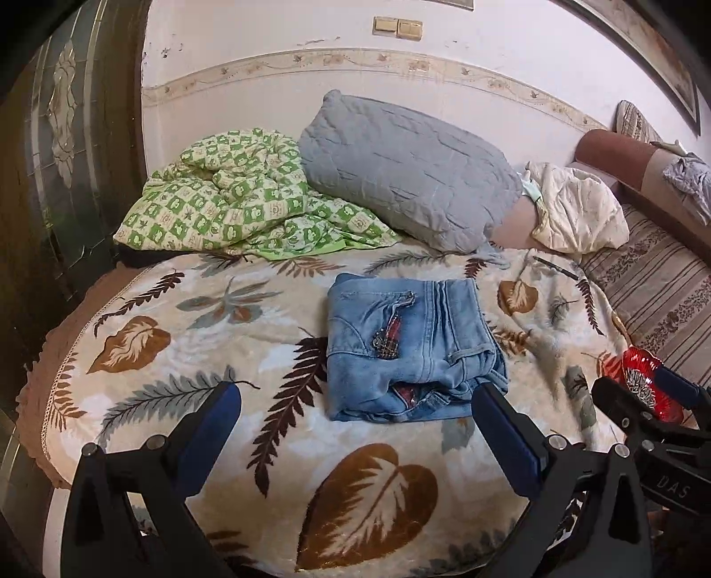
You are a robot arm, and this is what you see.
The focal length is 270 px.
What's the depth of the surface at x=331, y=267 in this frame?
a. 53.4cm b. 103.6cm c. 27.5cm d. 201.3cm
a.
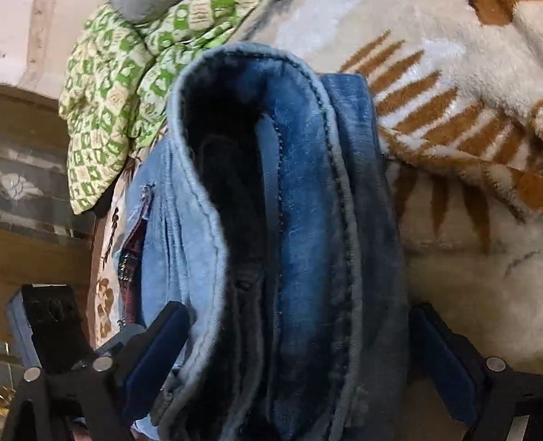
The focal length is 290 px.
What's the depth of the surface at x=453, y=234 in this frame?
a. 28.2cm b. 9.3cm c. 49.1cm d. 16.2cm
b.
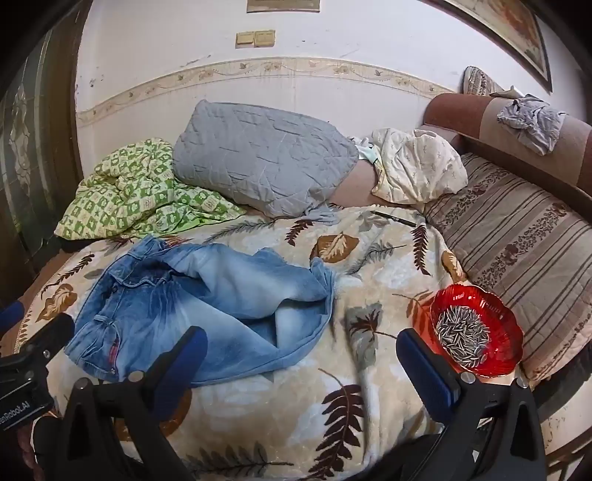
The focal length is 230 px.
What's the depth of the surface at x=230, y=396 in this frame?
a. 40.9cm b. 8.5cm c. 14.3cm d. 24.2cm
d.
